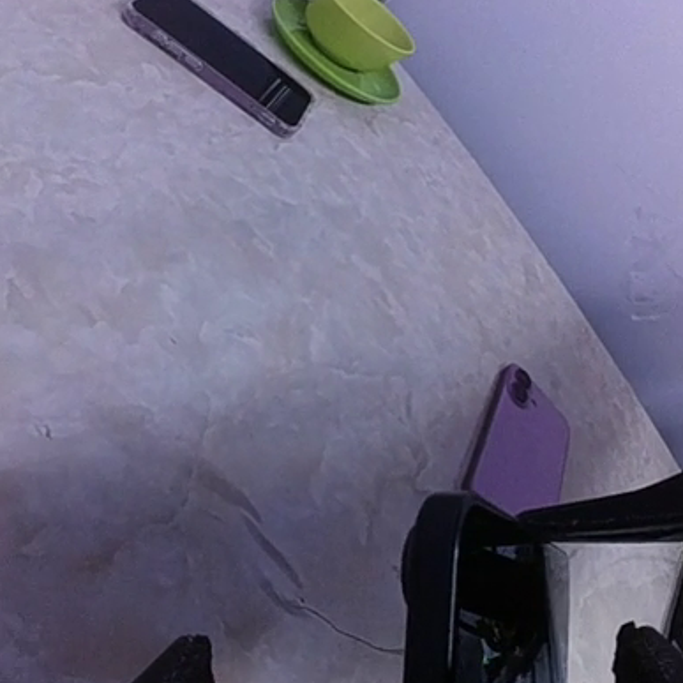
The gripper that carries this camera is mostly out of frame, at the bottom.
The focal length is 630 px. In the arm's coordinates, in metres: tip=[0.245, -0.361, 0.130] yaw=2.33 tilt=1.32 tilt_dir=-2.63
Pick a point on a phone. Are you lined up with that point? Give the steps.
Phone: pixel (165, 16)
Where the gripper would land if lowered vertically: (415, 666)
Error right in the picture ≈ -0.124 m
Error up in the picture ≈ 0.384 m
Picture right, in the arm's axes = (cos(yaw), sin(yaw)) = (cos(2.33), sin(2.33)) = (-0.688, 0.725)
Picture up, in the arm's axes = (-sin(yaw), cos(yaw)) = (-0.725, -0.688)
Move = error right × picture right + error up × picture up = -0.124 × (-0.688, 0.725) + 0.384 × (-0.725, -0.688) = (-0.193, -0.354) m
Target = tip + move = (0.245, -0.361) + (-0.193, -0.354) = (0.052, -0.715) m
Length of the move = √((-0.193)² + (-0.354)²) = 0.403 m
Lined up (within 0.02 m)? 0.403 ≥ 0.02, so no
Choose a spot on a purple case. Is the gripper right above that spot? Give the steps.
Purple case: pixel (517, 461)
Where the gripper would land if lowered vertically: (415, 666)
Error right in the picture ≈ 0.197 m
Error up in the picture ≈ 0.190 m
Picture right, in the arm's axes = (cos(yaw), sin(yaw)) = (cos(2.33), sin(2.33)) = (-0.688, 0.725)
Picture up, in the arm's axes = (-sin(yaw), cos(yaw)) = (-0.725, -0.688)
Move = error right × picture right + error up × picture up = 0.197 × (-0.688, 0.725) + 0.190 × (-0.725, -0.688) = (-0.273, 0.012) m
Target = tip + move = (0.245, -0.361) + (-0.273, 0.012) = (-0.028, -0.349) m
Length of the move = √((-0.273)² + 0.012²) = 0.273 m
Lined up (within 0.02 m)? 0.273 ≥ 0.02, so no
